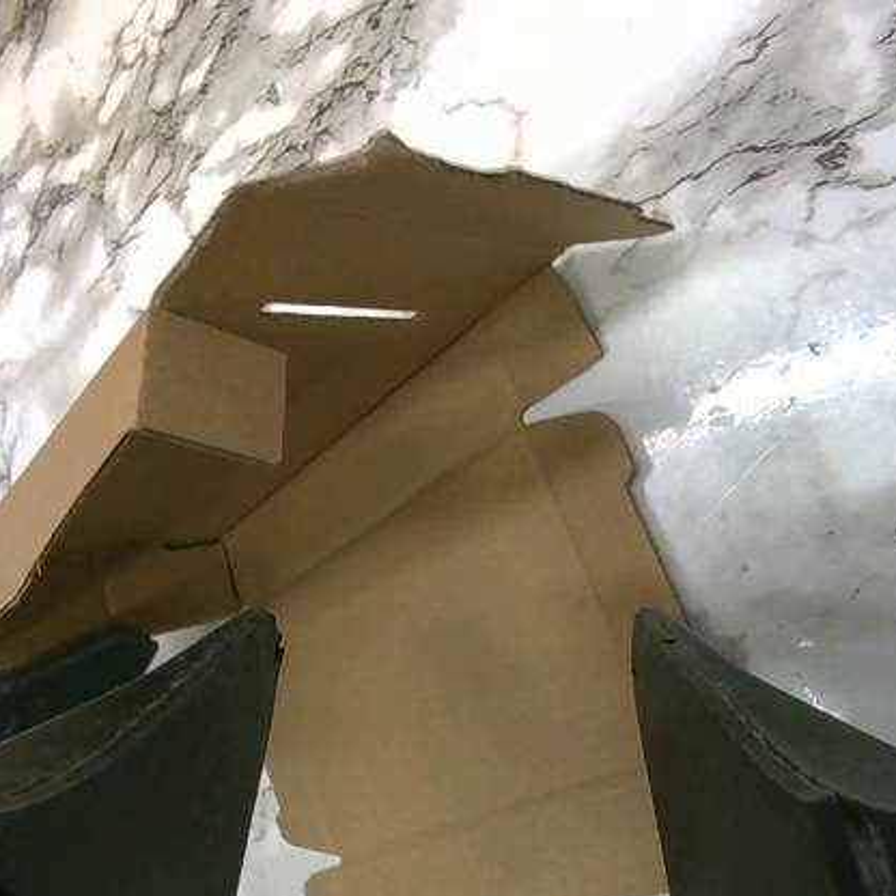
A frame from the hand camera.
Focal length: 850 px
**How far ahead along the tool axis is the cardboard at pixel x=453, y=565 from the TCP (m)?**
About 0.045 m along the axis.

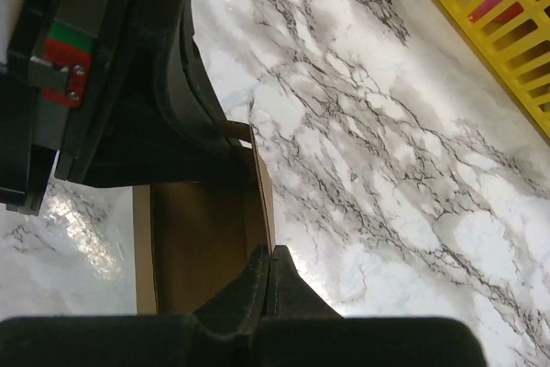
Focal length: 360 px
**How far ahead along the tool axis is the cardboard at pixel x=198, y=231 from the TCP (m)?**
About 0.057 m along the axis.

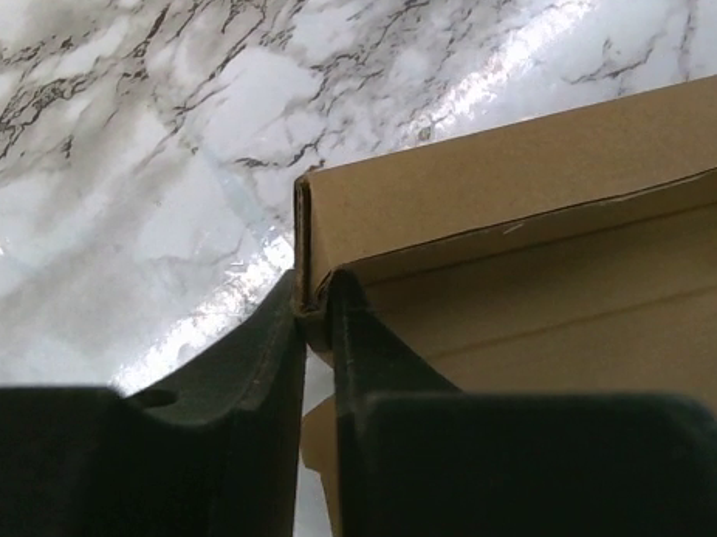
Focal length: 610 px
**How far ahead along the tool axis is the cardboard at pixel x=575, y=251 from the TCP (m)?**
About 0.030 m along the axis.

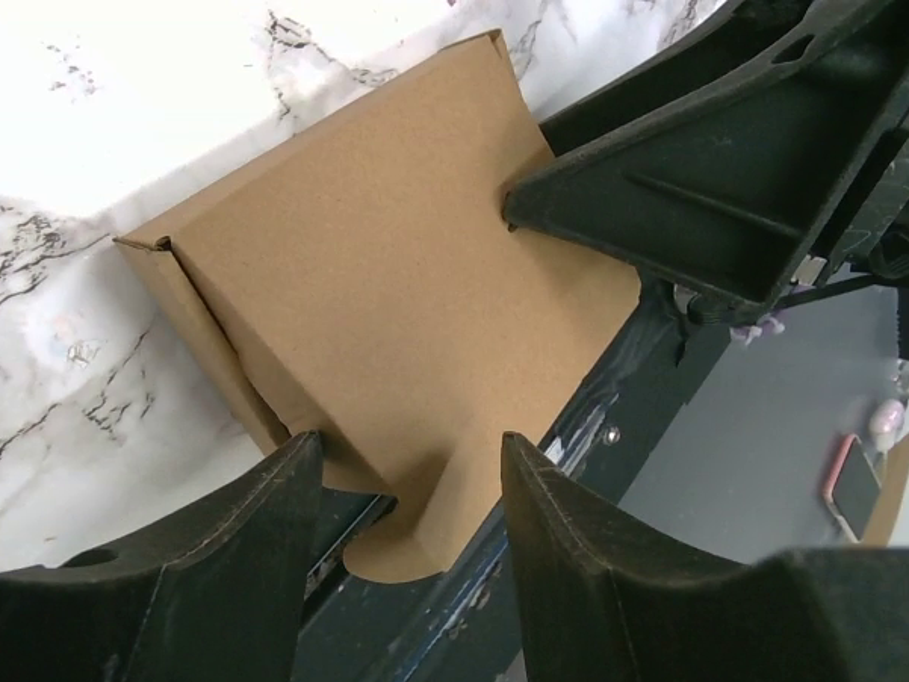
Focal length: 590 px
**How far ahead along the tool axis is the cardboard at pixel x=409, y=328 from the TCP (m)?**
About 0.030 m along the axis.

